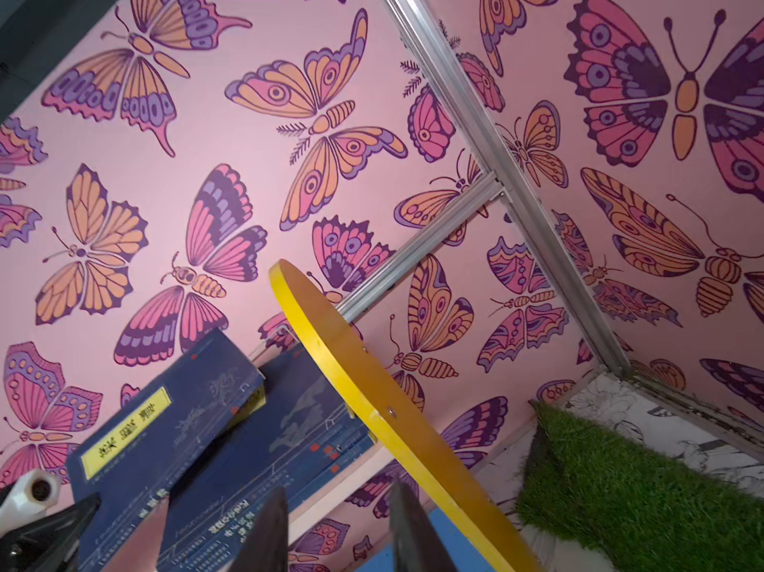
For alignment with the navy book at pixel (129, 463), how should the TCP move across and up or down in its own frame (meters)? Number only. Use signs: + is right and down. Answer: [-0.184, 0.164]
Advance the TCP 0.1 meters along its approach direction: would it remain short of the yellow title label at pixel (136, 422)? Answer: Yes.
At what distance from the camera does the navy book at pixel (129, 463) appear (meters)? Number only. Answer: 0.307
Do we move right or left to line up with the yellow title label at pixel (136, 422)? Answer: left
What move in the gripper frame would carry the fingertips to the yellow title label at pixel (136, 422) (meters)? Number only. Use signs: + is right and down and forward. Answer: [-0.196, 0.156, 0.192]
